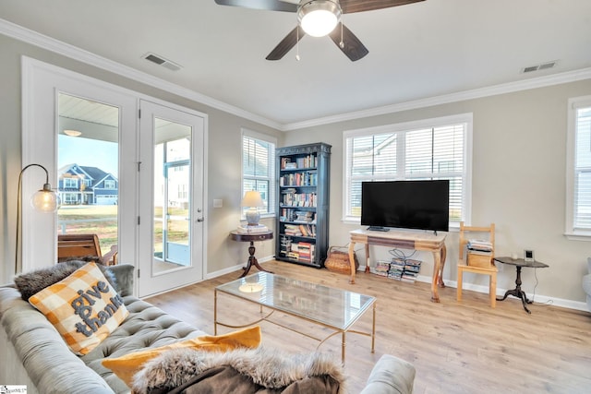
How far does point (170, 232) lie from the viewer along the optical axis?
132 inches

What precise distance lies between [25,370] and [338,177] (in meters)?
4.07

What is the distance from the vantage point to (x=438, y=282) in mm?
3432

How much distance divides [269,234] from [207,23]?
2735 mm

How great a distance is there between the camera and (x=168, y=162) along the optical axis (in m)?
3.31

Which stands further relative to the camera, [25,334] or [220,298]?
[220,298]

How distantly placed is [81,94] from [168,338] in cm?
252

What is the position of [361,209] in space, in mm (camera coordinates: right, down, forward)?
(987, 193, 3967)

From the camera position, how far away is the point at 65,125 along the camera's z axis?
2.48 meters

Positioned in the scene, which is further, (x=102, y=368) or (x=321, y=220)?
(x=321, y=220)

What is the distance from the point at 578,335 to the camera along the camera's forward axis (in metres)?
2.32

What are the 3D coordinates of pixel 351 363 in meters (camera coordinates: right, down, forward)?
(0.41, 1.21, 1.93)

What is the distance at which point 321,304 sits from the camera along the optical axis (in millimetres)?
2055

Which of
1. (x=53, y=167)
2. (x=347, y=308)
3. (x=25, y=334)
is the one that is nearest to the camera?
(x=25, y=334)

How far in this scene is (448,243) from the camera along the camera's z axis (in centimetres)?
356

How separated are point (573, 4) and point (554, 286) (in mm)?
2766

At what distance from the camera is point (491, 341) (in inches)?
87.0

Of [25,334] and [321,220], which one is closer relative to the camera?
[25,334]

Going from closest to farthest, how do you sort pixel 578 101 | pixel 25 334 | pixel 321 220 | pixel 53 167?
pixel 25 334, pixel 53 167, pixel 578 101, pixel 321 220

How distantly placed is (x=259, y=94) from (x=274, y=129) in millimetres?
1387

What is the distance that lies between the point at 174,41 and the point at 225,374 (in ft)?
8.74

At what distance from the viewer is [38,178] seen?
2.31 meters

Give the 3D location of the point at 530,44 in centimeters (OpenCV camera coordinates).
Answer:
(209, -136, 236)
